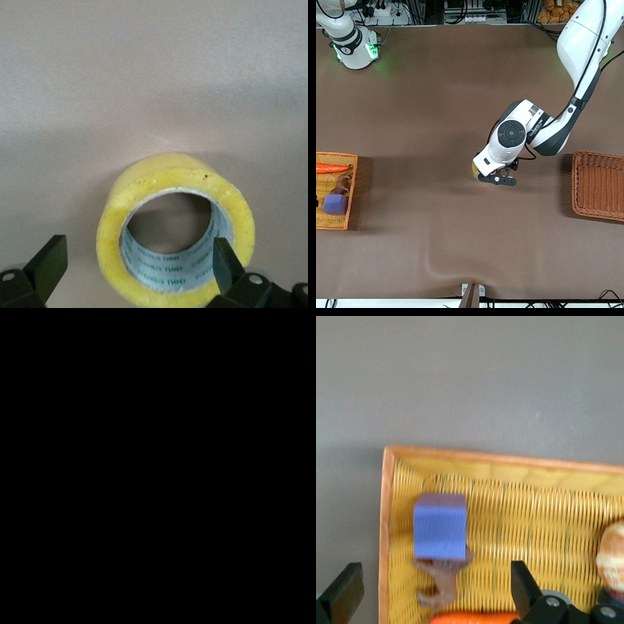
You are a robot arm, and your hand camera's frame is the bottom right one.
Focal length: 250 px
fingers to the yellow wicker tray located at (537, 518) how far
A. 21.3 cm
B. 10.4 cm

A. 21.3 cm

